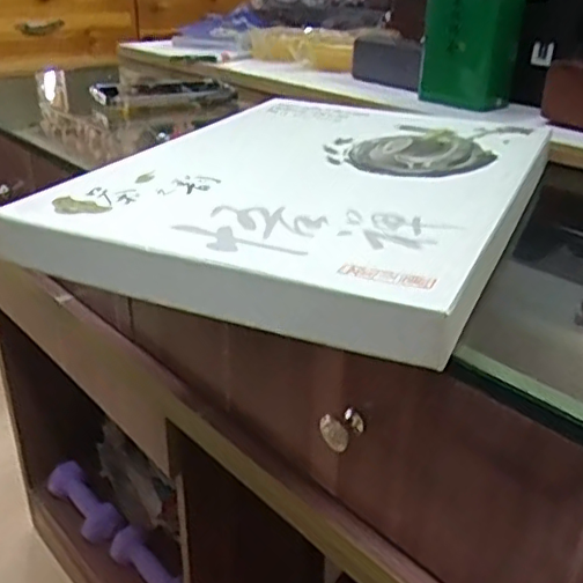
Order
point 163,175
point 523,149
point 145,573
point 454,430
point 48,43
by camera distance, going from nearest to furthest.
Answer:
point 454,430, point 163,175, point 523,149, point 145,573, point 48,43

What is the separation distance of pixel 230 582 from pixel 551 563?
56.4 centimetres

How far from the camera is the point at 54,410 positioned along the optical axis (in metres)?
1.254

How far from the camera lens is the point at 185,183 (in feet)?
1.523

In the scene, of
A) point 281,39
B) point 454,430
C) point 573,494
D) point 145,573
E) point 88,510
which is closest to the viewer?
point 573,494

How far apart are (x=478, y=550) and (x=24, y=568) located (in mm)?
1114

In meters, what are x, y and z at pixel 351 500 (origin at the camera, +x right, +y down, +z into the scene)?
(0.039, 0.137, 0.448)

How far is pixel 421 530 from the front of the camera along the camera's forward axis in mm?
403

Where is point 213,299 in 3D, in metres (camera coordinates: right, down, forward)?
(-0.039, 0.004, 0.343)

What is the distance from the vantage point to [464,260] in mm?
345

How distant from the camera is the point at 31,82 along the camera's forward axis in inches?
78.78

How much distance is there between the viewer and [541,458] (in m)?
0.313

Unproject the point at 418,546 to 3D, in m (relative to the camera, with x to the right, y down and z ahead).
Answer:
(0.076, 0.153, 0.409)

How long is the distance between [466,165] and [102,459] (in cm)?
100.0

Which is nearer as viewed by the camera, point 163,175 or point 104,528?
point 163,175

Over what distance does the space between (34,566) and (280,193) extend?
1.088m

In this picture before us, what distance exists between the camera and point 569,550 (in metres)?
0.326

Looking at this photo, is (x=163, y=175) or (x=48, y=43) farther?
(x=48, y=43)

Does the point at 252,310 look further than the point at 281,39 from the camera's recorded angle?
No

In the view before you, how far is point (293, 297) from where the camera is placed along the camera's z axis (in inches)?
12.81

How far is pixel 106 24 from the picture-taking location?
1.977 m

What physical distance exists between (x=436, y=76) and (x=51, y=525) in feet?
3.387

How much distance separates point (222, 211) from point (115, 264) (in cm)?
8.2
